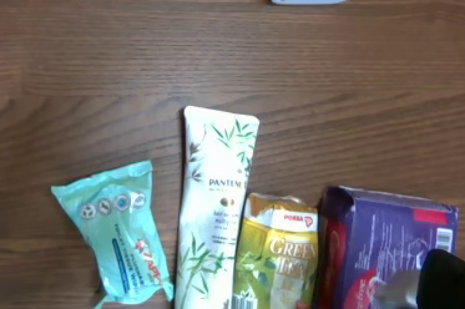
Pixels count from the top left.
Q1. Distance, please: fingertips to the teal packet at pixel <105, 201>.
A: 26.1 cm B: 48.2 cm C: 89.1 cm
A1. A

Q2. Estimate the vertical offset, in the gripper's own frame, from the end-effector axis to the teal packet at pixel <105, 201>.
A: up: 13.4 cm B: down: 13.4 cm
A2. B

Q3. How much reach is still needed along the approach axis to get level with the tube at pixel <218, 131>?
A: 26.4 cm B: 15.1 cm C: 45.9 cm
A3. A

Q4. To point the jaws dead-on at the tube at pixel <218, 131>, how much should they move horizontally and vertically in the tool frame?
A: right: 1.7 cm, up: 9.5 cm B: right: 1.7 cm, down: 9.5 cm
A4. B

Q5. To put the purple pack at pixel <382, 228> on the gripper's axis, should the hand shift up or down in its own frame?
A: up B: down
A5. B

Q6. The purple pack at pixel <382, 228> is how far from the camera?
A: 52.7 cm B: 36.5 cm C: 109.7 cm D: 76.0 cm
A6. B

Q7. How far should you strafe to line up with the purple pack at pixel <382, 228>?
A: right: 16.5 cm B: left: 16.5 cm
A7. A

